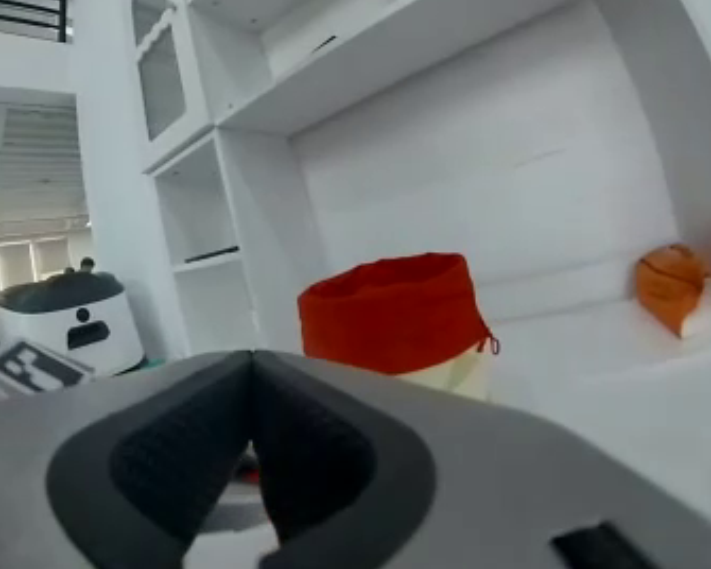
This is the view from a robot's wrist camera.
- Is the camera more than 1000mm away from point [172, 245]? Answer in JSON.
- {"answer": false}
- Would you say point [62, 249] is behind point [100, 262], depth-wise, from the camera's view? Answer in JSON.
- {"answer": true}
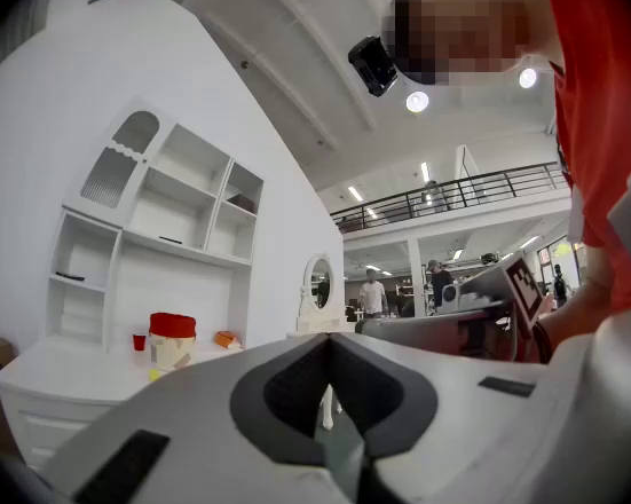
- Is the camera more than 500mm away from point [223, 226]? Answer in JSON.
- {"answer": true}
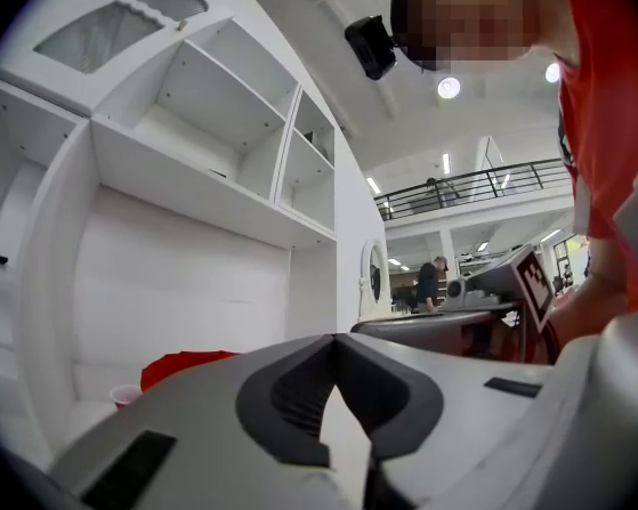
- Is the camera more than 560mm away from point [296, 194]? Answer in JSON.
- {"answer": true}
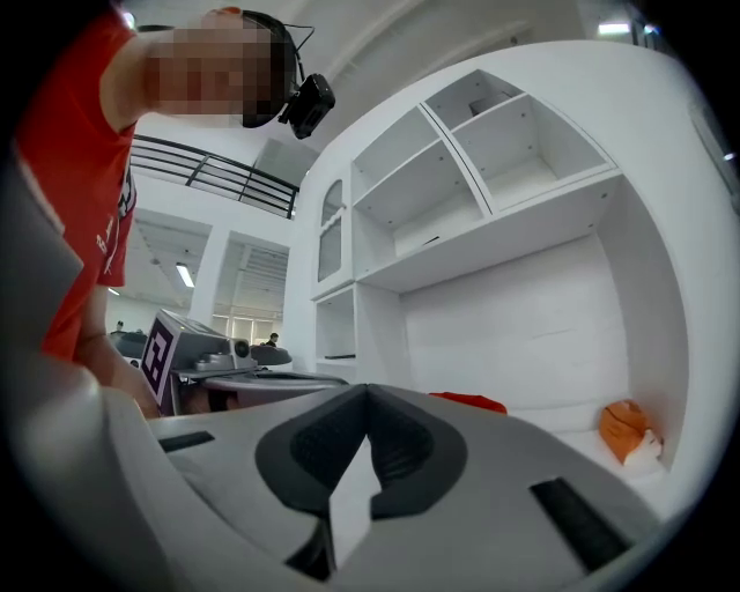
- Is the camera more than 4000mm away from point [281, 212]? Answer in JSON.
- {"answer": false}
